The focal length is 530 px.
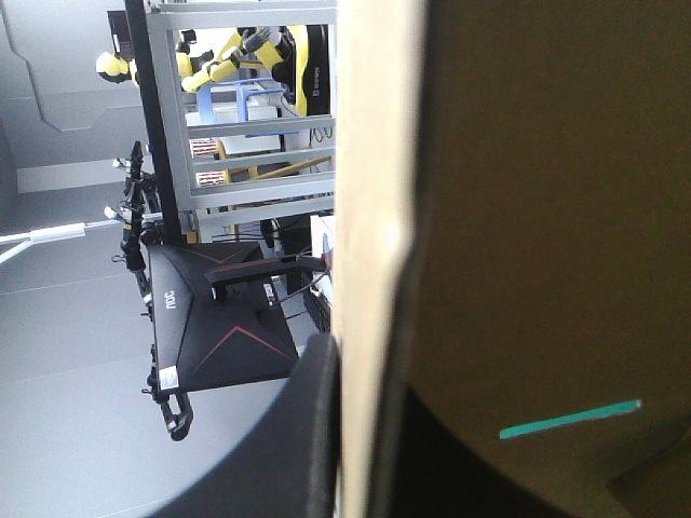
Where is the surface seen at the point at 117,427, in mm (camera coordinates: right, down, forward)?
(-1434, 1253, 3453)

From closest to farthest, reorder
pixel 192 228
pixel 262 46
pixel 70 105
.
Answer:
pixel 192 228, pixel 262 46, pixel 70 105

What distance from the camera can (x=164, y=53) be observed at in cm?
172.6

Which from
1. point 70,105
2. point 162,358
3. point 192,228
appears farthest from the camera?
point 70,105

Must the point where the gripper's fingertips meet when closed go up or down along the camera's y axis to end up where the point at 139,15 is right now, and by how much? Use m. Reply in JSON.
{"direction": "up", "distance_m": 0.679}

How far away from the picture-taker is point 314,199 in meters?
2.18

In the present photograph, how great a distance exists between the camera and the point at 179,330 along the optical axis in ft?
5.25

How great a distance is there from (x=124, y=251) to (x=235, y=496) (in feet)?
7.35

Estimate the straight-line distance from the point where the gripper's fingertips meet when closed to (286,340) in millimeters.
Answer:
1493

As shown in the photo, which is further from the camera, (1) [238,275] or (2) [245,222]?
(2) [245,222]

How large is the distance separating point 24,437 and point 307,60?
2967 mm

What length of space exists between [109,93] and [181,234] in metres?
4.63

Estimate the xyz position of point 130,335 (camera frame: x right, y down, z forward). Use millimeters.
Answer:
(-1616, 786, 4116)

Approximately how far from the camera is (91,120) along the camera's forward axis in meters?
6.01

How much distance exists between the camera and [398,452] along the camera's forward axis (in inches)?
2.85

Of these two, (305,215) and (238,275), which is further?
(305,215)

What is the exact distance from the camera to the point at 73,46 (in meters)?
5.60

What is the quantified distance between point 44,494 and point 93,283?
190.8 centimetres

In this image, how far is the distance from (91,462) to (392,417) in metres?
3.78

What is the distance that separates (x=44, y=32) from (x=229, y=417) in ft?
14.41

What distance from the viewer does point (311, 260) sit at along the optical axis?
174.6 centimetres

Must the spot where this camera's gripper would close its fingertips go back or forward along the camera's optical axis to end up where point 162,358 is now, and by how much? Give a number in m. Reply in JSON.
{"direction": "forward", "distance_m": 1.394}

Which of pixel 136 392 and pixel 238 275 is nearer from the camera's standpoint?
pixel 238 275

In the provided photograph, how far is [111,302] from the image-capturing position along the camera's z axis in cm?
440.9

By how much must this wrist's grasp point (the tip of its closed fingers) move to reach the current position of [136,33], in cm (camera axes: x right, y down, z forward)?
(-61.7, -63.1, 150.2)

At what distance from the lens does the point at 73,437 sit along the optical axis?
3.40m

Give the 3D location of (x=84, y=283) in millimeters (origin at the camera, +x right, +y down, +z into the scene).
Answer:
(-2195, 435, 4611)
